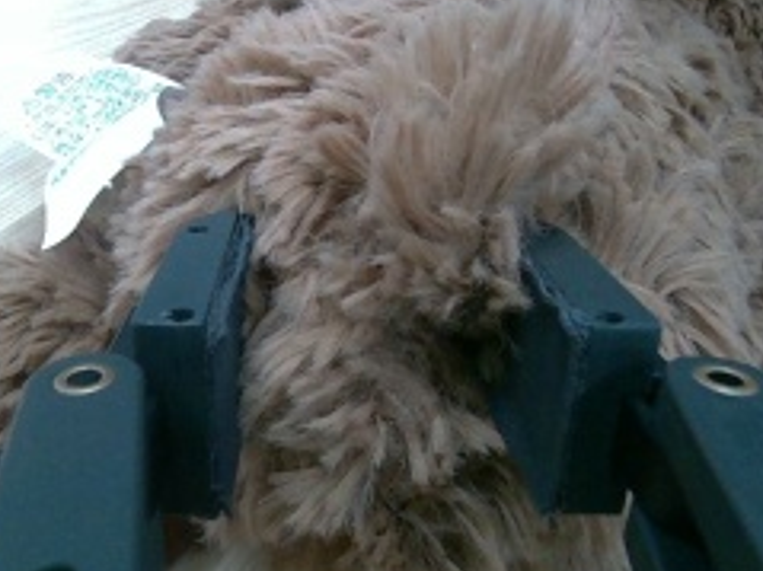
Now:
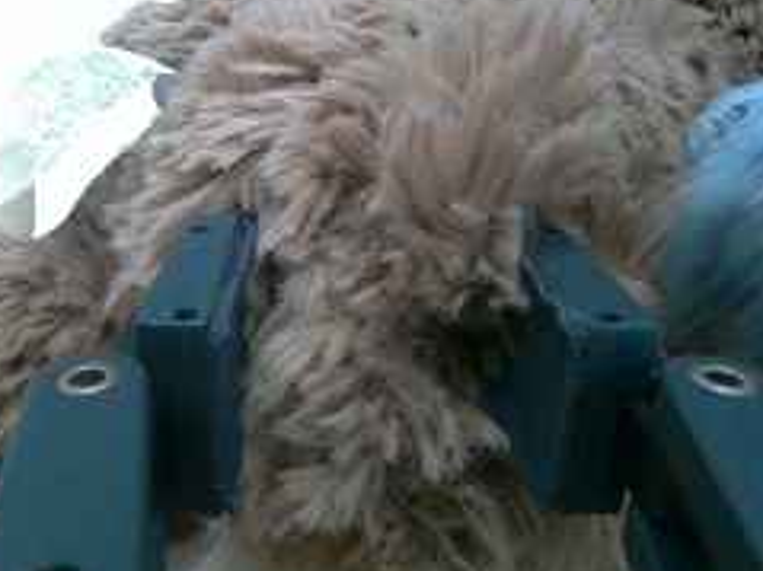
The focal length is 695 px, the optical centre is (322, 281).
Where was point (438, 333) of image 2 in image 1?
[430, 336]
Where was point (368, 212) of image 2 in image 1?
[359, 216]
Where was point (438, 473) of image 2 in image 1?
[427, 478]
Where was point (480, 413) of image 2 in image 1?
[473, 416]
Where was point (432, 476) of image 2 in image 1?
[421, 481]
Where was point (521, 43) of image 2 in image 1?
[505, 43]
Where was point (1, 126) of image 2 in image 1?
[13, 144]
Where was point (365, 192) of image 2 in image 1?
[356, 198]
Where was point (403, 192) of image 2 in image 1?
[394, 196]
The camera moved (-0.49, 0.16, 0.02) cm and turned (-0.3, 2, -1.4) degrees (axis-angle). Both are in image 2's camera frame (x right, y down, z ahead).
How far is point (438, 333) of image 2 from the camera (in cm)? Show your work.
In image 1: (430, 336)
Lens distortion: small
With the camera's turn undone = (430, 336) rotated by (0.3, -2, 1.4) degrees = (404, 334)
Shift in x = 404 − 438 = -34 px
Pixels from centre = 404 − 322 = 82 px
Depth = (focal length × move right − pixels from centre × move ahead) ÷ shift = (695 × (-0.49) − 82 × 0.02) ÷ (-34) = (-340.55 − 1.64) ÷ (-34) = -342.19 ÷ (-34) = 10.1 cm
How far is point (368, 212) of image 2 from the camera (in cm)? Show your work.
In image 1: (359, 216)
Lens distortion: small
With the camera's turn undone = (359, 216) rotated by (0.3, -2, 1.4) degrees = (336, 213)
Shift in x = 336 − 368 = -32 px
Pixels from centre = 336 − 322 = 14 px
Depth = (focal length × move right − pixels from centre × move ahead) ÷ shift = (695 × (-0.49) − 14 × 0.02) ÷ (-32) = (-340.55 − 0.28) ÷ (-32) = -340.83 ÷ (-32) = 10.7 cm
